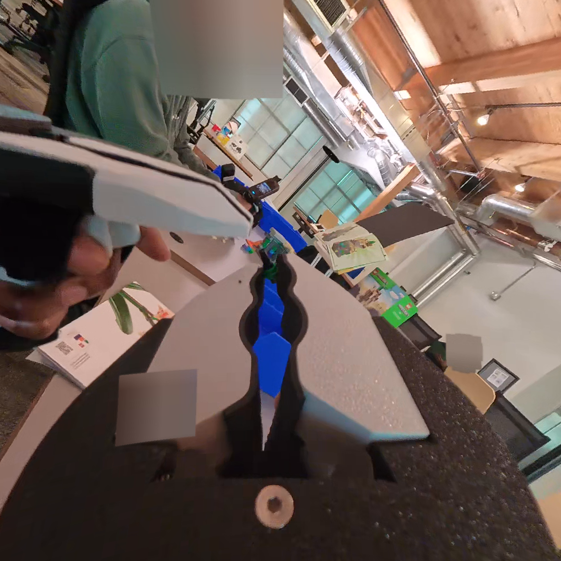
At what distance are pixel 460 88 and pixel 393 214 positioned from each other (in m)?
3.232

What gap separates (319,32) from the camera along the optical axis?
3960mm

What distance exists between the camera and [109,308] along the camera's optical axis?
37.0 centimetres

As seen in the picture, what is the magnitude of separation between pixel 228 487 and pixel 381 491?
25mm

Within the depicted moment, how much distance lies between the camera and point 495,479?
5.6cm

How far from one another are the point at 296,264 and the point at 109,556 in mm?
94

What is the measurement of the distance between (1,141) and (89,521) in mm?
102

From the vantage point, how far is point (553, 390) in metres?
4.198

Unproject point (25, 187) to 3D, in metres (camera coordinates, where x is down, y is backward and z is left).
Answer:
(-0.027, -0.094, 0.076)

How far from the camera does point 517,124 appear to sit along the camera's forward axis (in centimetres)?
389.0

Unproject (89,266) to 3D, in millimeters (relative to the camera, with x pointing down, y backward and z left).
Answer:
(-5, -120, 74)

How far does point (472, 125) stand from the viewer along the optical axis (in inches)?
179.00

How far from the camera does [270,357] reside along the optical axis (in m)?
0.449

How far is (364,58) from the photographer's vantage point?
13.150 ft

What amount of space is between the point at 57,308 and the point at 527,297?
5.959 metres

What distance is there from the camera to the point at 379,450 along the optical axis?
0.060 meters

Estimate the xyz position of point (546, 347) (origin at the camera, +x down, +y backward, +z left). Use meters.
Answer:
(0.907, -4.192, -3.516)
